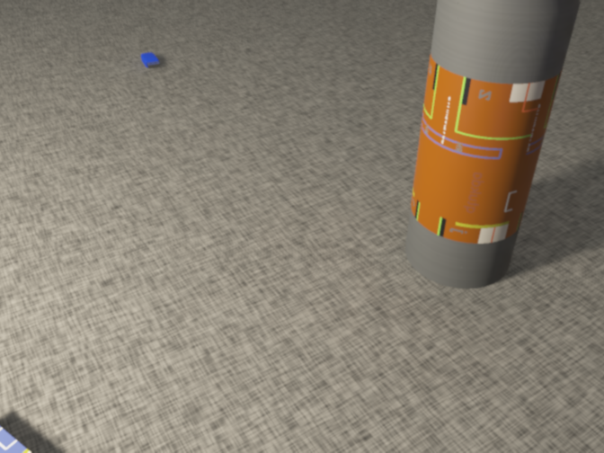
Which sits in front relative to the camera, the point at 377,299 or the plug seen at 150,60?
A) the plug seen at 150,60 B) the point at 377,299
B)
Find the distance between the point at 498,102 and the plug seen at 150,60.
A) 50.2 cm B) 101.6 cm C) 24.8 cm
A)
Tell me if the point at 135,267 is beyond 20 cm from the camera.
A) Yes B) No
A)
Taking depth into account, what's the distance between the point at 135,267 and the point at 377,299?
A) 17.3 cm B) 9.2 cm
A)
